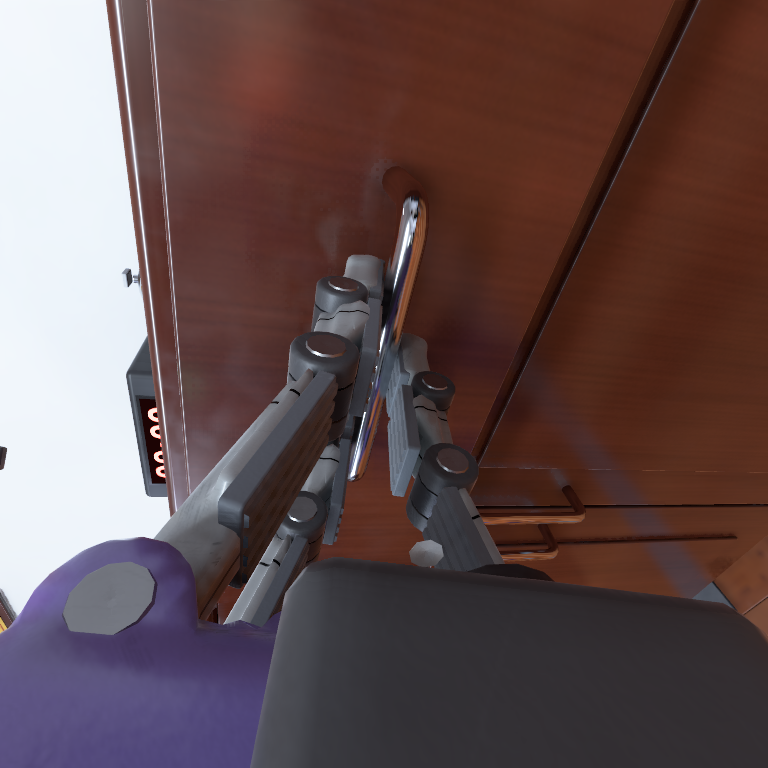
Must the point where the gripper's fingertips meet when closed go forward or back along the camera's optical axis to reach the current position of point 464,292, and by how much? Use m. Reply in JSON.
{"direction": "forward", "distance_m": 0.027}

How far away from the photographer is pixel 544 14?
129mm

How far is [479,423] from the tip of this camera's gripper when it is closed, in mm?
98

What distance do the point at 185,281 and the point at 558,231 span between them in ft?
0.491

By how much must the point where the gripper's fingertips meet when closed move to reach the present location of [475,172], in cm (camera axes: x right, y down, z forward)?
(3.6, -7.4, -0.1)

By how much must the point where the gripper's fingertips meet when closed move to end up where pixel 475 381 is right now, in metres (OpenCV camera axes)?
(0.049, 0.002, 0.058)

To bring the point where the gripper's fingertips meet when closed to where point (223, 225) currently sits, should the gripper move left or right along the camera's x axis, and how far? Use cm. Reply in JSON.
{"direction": "left", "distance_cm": 5.5}

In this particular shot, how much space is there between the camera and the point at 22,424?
32.09 inches

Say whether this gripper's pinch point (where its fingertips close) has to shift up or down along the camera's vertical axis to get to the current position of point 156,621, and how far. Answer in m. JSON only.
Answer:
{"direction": "down", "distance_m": 0.026}

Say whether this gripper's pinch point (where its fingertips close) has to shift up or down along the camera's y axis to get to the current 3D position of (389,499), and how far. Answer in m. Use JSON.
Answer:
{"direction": "down", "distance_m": 0.074}

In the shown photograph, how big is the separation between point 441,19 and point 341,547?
27.1 centimetres

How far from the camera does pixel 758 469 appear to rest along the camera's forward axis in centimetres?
45.8

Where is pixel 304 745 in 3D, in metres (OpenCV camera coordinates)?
(-0.003, 0.015, 0.017)

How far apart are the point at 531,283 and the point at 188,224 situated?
0.139 metres

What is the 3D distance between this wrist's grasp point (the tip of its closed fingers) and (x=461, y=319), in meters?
0.058

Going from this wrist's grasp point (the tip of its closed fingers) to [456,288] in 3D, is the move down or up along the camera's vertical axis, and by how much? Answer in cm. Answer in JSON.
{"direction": "up", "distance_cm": 3.8}

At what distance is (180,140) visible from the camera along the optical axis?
0.132 m

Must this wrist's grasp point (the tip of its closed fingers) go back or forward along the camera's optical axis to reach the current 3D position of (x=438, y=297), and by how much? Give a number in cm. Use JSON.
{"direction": "forward", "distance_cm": 2.7}

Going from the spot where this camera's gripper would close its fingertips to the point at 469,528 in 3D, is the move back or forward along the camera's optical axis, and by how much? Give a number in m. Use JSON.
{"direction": "back", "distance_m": 0.062}

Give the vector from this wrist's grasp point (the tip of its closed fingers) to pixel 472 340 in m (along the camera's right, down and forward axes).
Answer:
(0.044, -0.018, 0.043)
